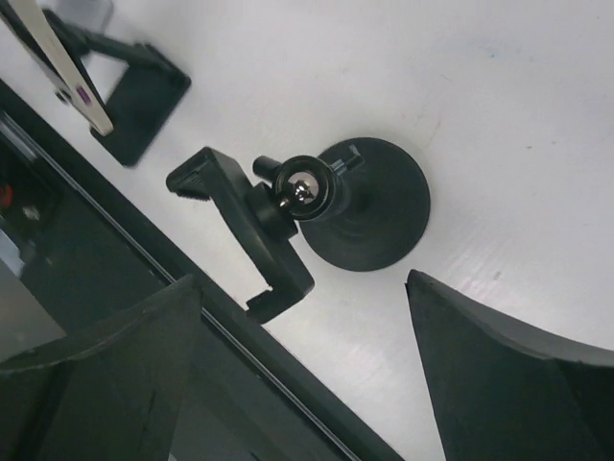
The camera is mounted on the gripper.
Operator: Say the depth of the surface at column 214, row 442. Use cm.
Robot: It's about 36.1 cm away.
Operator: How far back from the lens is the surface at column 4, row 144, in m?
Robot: Somewhere near 0.427 m.
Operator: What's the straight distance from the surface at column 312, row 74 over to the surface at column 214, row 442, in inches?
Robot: ~14.1 in
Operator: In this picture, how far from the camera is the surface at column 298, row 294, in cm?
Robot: It's roughly 14.2 cm from the lens.
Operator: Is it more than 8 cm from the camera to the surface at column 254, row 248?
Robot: Yes.
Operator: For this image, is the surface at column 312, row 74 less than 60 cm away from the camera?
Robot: Yes.
